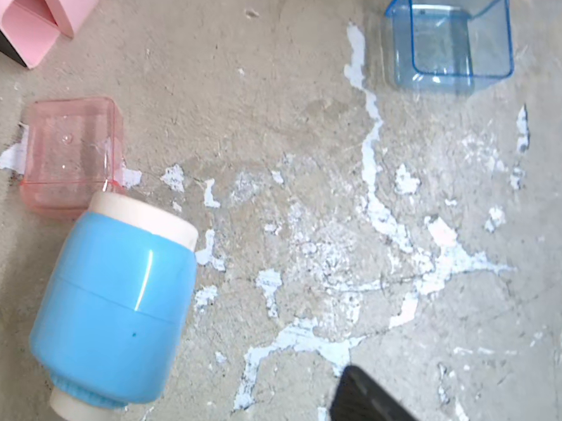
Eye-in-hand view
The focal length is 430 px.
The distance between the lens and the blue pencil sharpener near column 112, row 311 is 14.6cm.
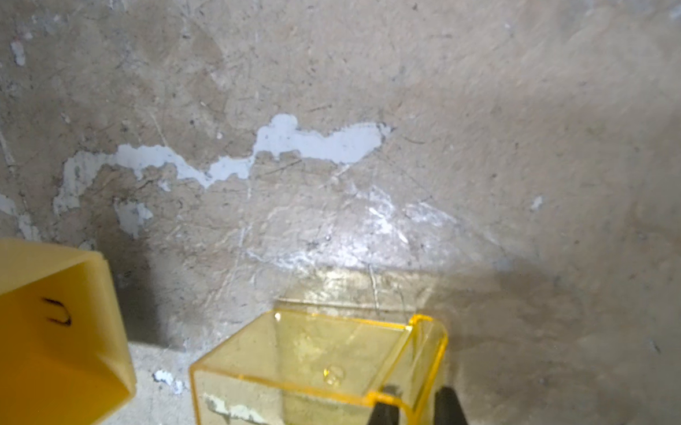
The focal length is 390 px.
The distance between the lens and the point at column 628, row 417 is 9.2cm.
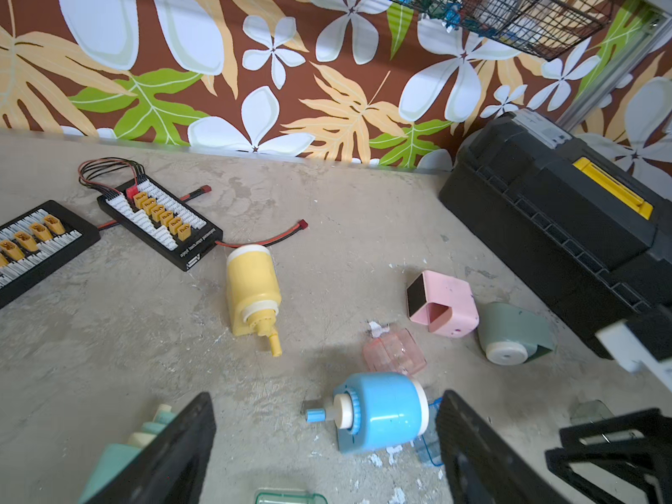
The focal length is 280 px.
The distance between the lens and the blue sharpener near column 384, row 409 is 24.2cm.
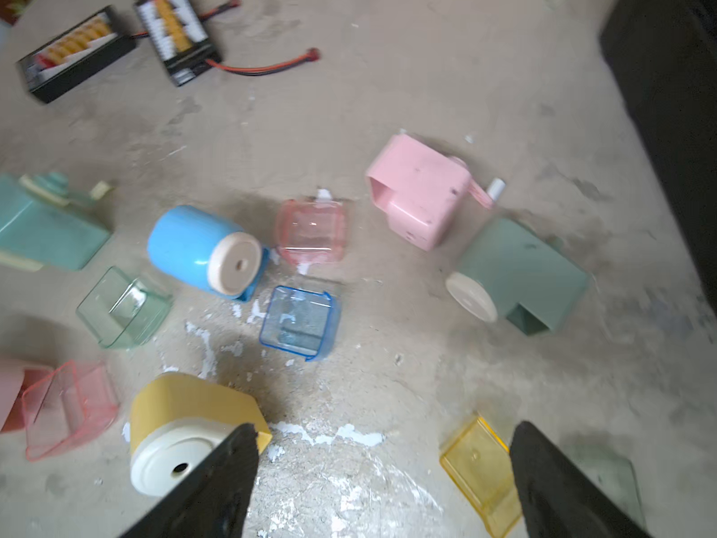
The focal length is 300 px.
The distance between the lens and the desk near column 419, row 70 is 34.9cm.
